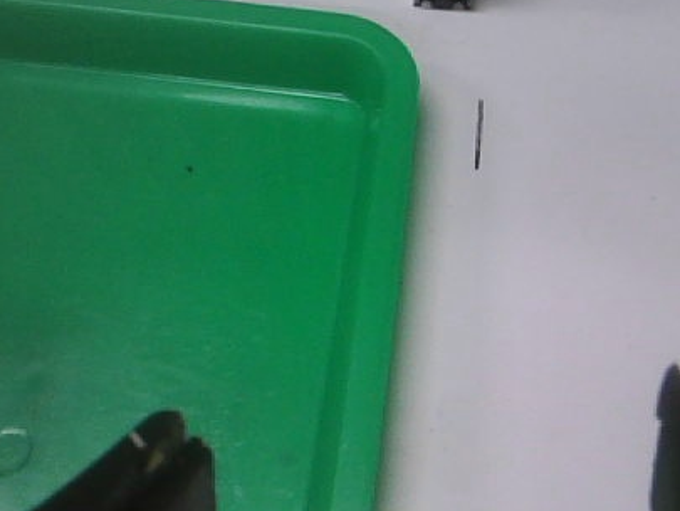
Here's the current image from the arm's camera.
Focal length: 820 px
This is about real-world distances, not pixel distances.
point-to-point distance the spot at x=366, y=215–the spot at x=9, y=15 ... 0.181 meters
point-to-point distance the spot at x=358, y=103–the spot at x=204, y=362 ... 0.134 meters
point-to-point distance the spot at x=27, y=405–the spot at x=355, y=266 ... 0.129 meters
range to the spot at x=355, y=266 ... 0.322 meters
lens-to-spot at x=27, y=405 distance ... 0.314 meters
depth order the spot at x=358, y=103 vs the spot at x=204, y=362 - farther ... The spot at x=358, y=103
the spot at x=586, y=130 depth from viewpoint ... 0.368 meters
